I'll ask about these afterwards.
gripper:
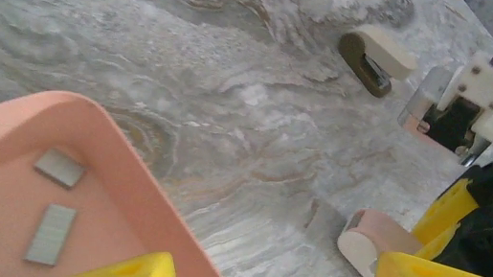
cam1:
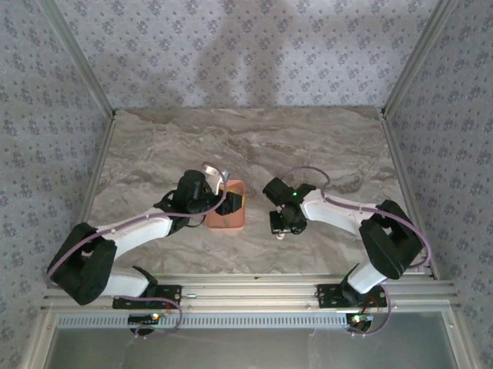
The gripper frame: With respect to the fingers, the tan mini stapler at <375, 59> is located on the right.
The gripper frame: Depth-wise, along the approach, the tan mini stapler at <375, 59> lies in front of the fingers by twenty-five centimetres.
